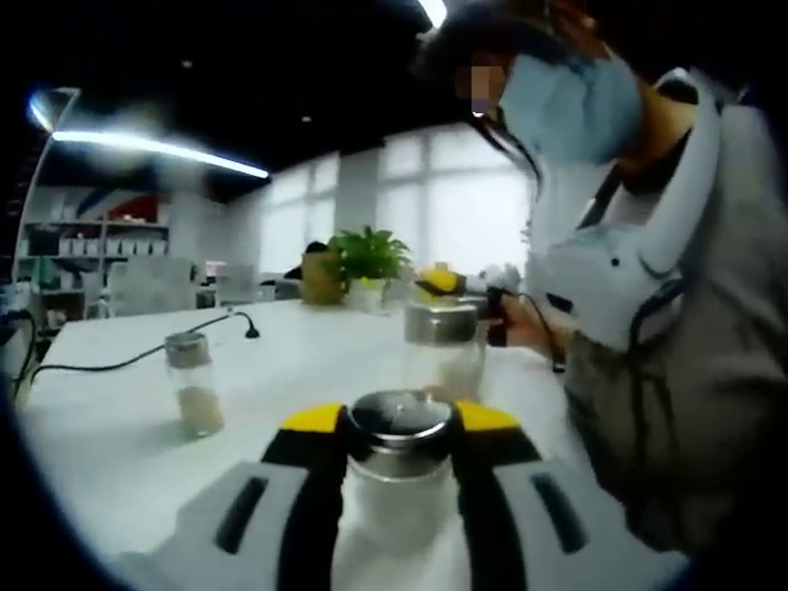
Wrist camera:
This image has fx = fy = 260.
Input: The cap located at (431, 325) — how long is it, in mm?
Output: 52 mm
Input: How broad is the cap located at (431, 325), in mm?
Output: 26 mm
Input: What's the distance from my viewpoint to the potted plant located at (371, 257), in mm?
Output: 1082 mm
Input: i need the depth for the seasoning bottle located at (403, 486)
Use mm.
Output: 141 mm
